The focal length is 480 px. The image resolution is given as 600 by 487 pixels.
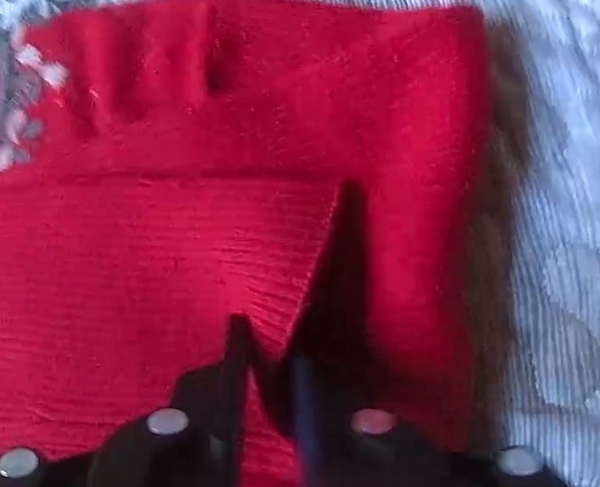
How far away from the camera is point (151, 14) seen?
160 mm

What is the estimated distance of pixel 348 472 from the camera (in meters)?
0.074

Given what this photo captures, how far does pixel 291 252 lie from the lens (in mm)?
121

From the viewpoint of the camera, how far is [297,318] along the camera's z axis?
0.381 feet

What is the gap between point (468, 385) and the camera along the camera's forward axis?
0.374 ft

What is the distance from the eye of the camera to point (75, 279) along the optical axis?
14.3cm

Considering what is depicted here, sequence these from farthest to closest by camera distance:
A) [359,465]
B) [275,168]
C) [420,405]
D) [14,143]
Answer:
[14,143]
[275,168]
[420,405]
[359,465]

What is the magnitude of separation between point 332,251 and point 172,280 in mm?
46

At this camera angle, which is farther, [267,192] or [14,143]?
[14,143]

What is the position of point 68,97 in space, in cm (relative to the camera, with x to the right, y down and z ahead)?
(-8.9, -5.6, 16.5)

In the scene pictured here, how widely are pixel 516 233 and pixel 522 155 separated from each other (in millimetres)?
22

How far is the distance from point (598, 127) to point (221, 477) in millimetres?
130

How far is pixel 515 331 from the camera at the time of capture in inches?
4.58

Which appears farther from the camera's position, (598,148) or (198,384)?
(598,148)

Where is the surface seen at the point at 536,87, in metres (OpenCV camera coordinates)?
(0.070, -0.045, 0.125)

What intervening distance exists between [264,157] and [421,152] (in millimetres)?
45

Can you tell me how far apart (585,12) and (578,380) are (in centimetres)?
11.1

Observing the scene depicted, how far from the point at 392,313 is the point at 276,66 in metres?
0.082

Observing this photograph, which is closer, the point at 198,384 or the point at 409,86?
the point at 198,384

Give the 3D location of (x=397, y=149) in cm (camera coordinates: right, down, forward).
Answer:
(2.5, -2.4, 12.1)

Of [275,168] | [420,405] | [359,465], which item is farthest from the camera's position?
[275,168]

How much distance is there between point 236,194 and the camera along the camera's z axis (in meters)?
0.130

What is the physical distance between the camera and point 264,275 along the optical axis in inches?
4.80
